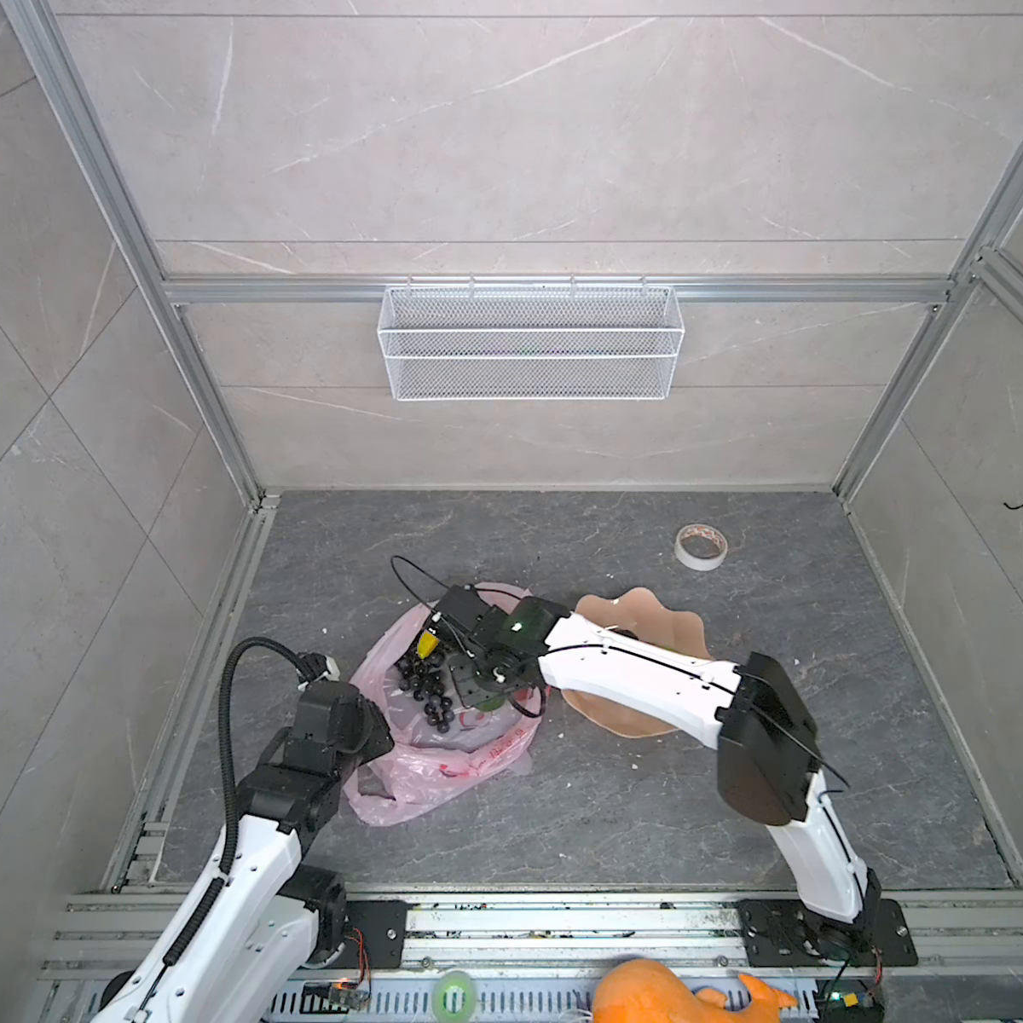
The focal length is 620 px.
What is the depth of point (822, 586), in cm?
109.6
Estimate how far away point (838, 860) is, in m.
0.598
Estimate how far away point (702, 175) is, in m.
0.821
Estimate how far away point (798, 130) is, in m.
0.785
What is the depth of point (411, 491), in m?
1.235
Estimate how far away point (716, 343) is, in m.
1.019
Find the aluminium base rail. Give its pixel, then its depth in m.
(90, 939), 0.763 m
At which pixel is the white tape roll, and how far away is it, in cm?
(683, 558), 110.8 cm
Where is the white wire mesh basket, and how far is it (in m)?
(435, 355), 0.894 m
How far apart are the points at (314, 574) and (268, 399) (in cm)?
32.0
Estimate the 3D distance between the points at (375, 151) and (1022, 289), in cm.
85.8
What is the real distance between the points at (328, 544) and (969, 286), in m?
1.109
